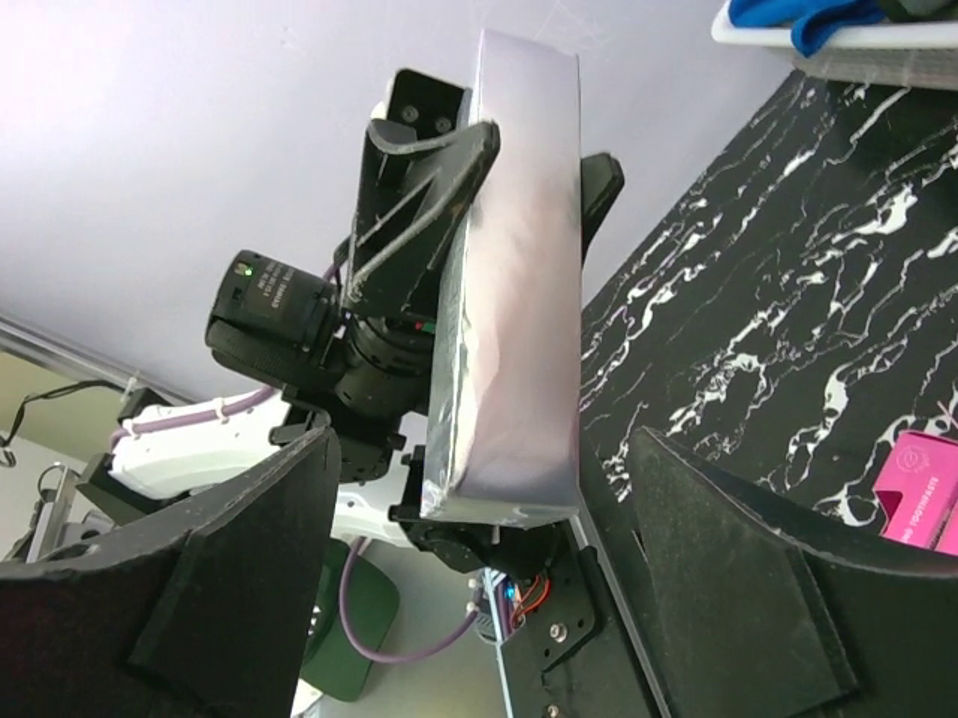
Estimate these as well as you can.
**Question:** Quick one: is the white plastic bin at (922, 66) leftward of the tool tip? Return a boolean.
**Answer:** False

**Question:** the silver box at (503, 407) less than 3 centimeters from the end effector fingertips
Return a boolean.
**Answer:** True

**Question:** Right or left: which way to slide the gripper toward the pink box at (916, 486)?
**Answer:** right

**Question:** How far should the end effector advance along its axis to be level with the white plastic bin? [centimeters] Just the number.
**Answer:** 32.6

